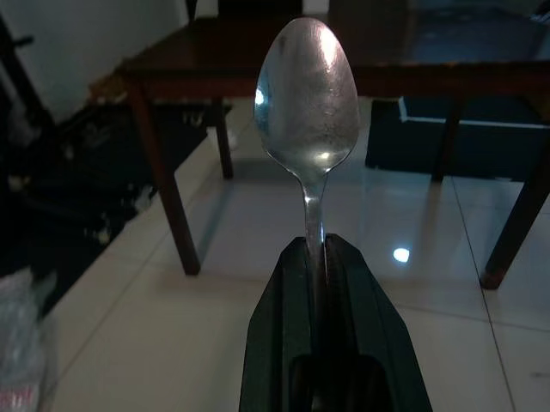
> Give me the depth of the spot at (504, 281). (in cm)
Approximately 100 cm.
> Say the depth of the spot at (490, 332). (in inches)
Depth: 35 in.
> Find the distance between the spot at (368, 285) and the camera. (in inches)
Approximately 3 in.
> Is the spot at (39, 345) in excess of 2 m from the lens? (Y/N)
N
